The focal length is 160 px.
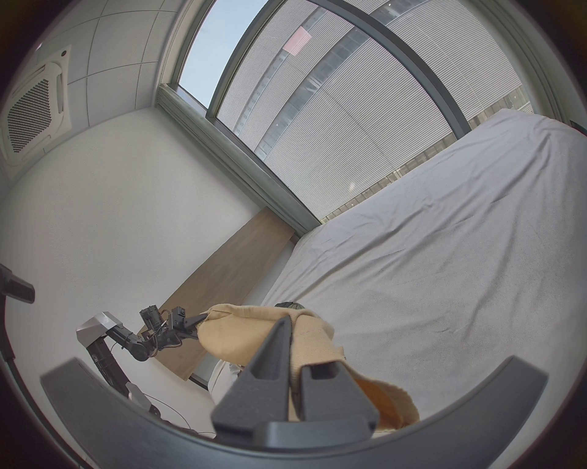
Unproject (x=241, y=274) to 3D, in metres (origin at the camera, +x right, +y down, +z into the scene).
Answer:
(-0.387, 0.293, 1.125)

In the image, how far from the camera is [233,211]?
1.393m

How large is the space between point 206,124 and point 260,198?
906 millimetres

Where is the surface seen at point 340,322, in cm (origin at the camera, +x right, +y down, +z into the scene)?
(14.9, 27.7, 45.3)

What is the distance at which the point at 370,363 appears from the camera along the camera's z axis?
0.927 feet

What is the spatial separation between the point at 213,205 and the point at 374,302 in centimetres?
137.5

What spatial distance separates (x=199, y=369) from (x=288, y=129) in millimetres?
1814

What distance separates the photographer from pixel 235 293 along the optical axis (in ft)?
3.416

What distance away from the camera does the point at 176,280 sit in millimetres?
901

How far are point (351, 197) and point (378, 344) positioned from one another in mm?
1151

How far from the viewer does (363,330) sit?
0.371 metres

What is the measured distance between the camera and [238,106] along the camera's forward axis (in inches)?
46.77

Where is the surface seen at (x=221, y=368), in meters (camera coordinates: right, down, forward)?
(-0.400, 0.740, 0.675)

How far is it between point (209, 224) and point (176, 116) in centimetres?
135.5

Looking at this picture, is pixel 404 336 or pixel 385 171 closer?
pixel 404 336

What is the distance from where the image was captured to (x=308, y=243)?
4.292 ft

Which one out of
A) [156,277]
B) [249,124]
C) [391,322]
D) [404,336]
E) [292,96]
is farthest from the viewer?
[249,124]

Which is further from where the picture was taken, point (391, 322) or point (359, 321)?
point (359, 321)

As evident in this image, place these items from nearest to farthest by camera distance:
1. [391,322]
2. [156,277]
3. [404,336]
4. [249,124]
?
1. [404,336]
2. [391,322]
3. [156,277]
4. [249,124]

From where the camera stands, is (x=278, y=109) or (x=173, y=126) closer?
(x=278, y=109)

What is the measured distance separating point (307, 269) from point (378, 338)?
0.632m

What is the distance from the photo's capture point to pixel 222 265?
42.53 inches

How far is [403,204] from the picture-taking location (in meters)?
0.656
